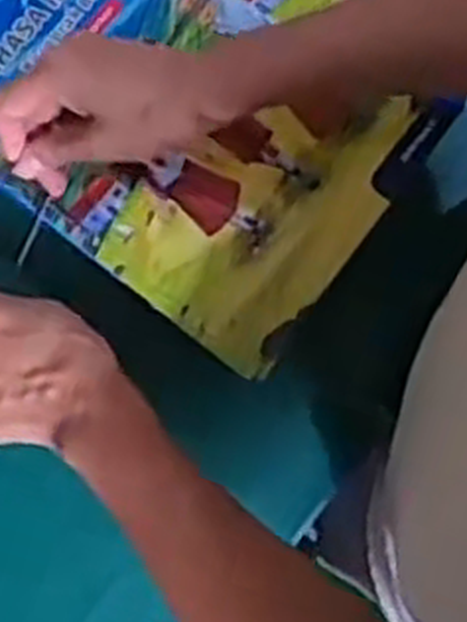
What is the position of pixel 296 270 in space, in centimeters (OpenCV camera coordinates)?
(3.5, -2.3, 60.5)

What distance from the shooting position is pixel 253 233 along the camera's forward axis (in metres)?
0.605

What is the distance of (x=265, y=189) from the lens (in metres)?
0.607

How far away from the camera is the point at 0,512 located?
0.693 metres

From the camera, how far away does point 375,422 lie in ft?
2.111

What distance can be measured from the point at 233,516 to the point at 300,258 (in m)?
0.166

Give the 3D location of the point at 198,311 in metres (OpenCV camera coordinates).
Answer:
(-0.019, 0.000, 0.600)

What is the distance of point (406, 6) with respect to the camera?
1.610 ft

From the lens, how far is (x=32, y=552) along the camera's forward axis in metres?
0.692

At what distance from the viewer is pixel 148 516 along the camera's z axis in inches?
19.75

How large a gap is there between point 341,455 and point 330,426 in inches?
0.70

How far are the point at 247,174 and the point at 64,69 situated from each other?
0.419 ft

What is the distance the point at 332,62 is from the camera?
0.511 metres

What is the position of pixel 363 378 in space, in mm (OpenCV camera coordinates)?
(75, 38, 643)

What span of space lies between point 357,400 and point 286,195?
0.419 ft

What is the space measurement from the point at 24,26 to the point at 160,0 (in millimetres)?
80

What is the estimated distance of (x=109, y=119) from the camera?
53.7 cm
